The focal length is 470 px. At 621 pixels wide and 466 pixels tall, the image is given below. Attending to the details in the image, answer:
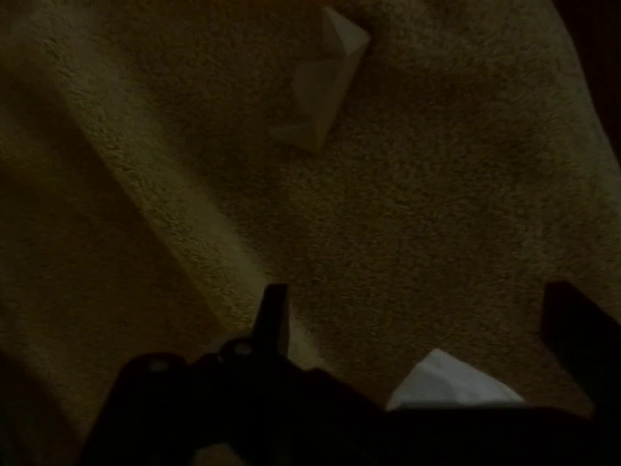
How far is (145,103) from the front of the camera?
0.261 m

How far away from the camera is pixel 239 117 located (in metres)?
0.250

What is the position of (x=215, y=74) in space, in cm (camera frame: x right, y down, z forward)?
(-5.0, -8.3, 25.2)

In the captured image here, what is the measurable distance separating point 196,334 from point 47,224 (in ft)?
0.378

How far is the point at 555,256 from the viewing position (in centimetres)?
21.4

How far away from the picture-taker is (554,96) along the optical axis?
20.8cm

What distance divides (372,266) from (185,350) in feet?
0.389

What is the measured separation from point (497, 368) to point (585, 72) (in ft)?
0.469

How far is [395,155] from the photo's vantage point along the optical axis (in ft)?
0.752

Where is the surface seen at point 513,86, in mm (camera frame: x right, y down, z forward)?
(92, -66, 211)

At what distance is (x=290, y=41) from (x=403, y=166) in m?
0.084

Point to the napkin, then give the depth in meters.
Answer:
(455, 382), 0.212 meters

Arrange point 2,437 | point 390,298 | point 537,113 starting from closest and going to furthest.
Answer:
point 537,113 < point 390,298 < point 2,437

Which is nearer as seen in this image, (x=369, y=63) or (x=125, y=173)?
(x=369, y=63)

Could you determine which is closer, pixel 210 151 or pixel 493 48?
pixel 493 48

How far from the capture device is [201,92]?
0.255 m

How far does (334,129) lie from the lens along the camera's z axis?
235 millimetres

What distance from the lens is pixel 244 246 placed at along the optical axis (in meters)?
0.253
